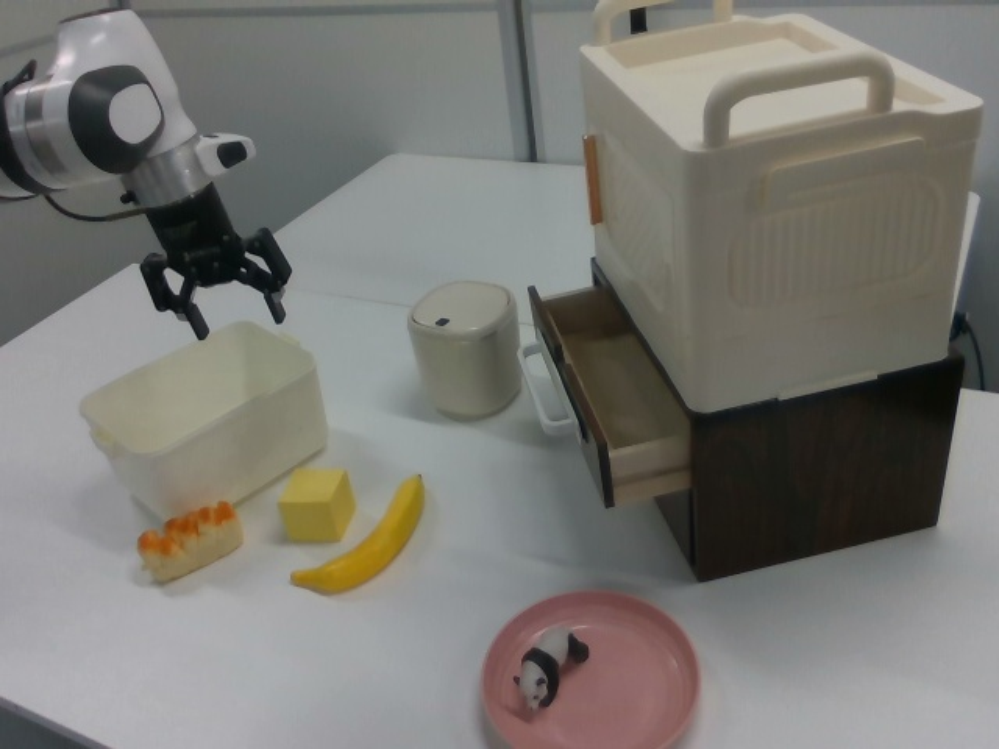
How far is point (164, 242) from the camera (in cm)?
96.8
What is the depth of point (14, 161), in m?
0.818
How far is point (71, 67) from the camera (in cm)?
81.7
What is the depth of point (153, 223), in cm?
95.8
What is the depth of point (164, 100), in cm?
89.5
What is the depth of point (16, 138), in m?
0.808
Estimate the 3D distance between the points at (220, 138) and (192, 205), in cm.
7.6
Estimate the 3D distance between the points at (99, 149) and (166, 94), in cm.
11.8
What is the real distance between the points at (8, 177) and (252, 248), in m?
0.242
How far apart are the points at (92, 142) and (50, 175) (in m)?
0.057
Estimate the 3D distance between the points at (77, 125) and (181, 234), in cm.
17.9
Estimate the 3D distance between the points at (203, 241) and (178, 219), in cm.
3.3
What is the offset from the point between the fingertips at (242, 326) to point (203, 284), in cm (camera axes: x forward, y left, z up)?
-4.2, 3.1, 4.3
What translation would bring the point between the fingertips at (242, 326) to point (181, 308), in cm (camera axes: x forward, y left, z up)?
-2.6, 5.9, 1.9
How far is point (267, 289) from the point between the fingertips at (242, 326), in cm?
6.9
